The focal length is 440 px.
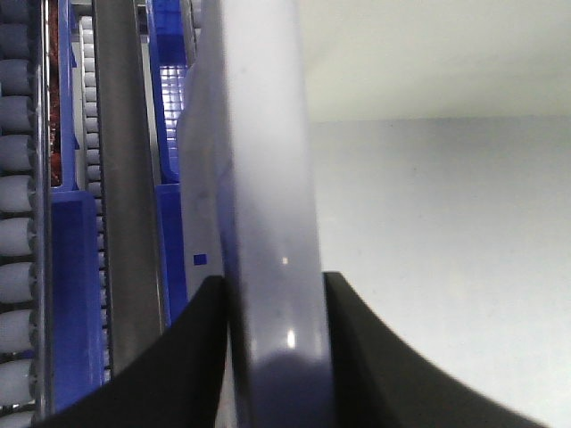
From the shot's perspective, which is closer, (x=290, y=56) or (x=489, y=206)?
(x=290, y=56)

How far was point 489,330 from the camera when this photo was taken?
0.31 meters

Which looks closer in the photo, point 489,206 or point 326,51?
point 326,51

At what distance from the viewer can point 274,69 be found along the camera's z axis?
0.09 m

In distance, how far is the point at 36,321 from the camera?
0.31 m

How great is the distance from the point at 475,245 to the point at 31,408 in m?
0.32

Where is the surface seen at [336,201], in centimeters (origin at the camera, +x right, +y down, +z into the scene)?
(4.2, 0.4, 30.2)

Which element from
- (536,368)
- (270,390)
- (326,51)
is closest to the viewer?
(270,390)

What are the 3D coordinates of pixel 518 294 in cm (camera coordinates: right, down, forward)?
(17.3, 7.1, 31.7)

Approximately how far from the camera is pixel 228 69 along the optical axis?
0.301 feet

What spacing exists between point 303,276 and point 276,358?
16mm

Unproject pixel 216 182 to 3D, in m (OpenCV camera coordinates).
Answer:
(-0.014, -0.003, 0.104)

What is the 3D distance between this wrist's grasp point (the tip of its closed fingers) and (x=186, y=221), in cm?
12.4

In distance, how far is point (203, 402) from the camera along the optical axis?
78mm

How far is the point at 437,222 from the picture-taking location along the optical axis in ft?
1.03

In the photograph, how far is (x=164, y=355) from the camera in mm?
79

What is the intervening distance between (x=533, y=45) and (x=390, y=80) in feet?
0.25

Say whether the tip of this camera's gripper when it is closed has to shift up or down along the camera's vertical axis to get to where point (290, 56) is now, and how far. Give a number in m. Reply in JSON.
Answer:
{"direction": "up", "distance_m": 0.059}

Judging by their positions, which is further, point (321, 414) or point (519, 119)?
point (519, 119)

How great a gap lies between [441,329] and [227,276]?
24.4cm

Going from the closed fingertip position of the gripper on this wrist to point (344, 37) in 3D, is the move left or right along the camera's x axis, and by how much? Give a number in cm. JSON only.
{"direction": "right", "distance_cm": 3.2}

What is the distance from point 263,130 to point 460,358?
0.28 meters

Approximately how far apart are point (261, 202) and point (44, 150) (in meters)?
0.32

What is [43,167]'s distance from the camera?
1.131 feet

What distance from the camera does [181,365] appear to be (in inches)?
2.98

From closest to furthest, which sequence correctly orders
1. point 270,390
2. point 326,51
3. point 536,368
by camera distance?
point 270,390
point 326,51
point 536,368

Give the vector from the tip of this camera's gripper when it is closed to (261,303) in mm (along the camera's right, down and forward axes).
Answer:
(-3, -10, -38)
